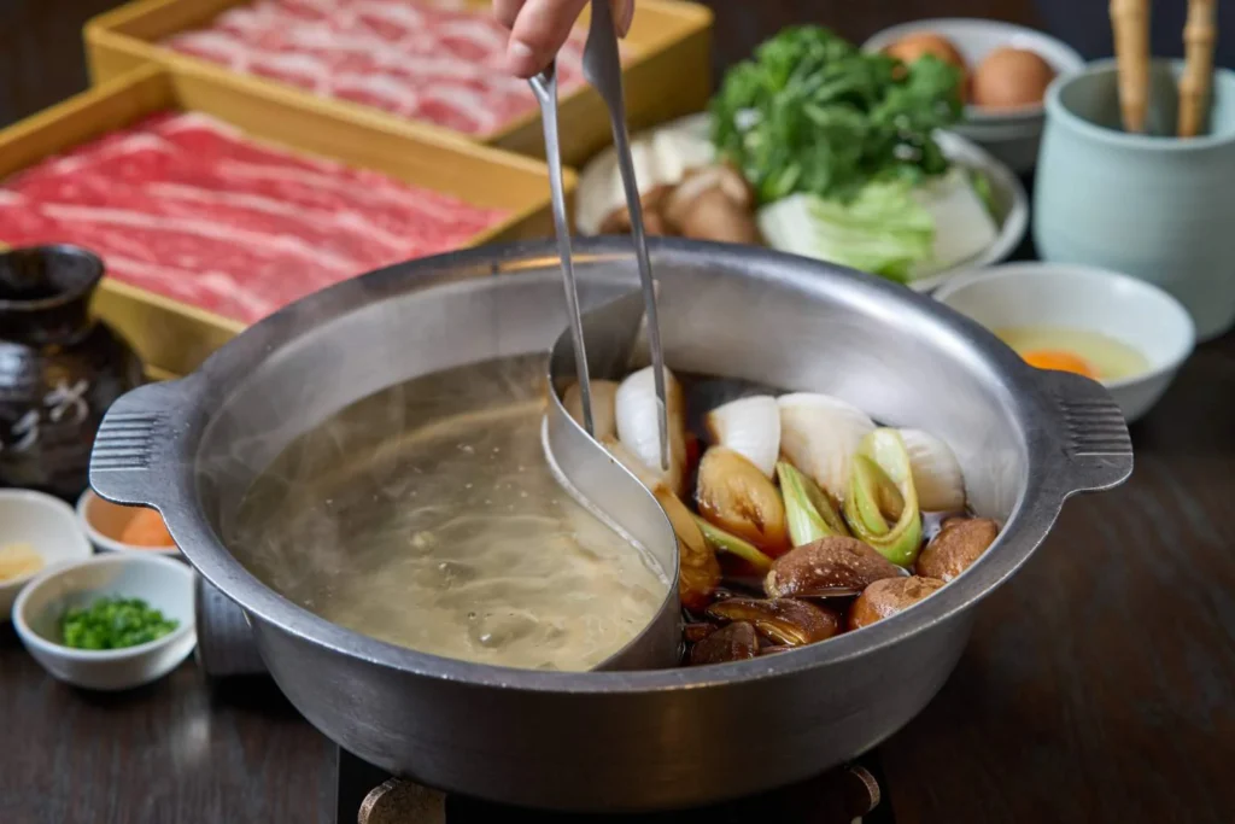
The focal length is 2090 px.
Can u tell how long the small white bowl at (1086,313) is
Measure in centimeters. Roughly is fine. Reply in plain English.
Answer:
Roughly 11 cm at its longest.
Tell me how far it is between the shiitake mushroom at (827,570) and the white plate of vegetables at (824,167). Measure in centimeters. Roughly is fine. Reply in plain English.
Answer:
Around 33 cm, point to point.
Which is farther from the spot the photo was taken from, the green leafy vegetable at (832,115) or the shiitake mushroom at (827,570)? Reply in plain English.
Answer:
I'd go with the green leafy vegetable.
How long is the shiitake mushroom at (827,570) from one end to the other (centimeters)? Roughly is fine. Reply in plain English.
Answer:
Probably 5 cm.
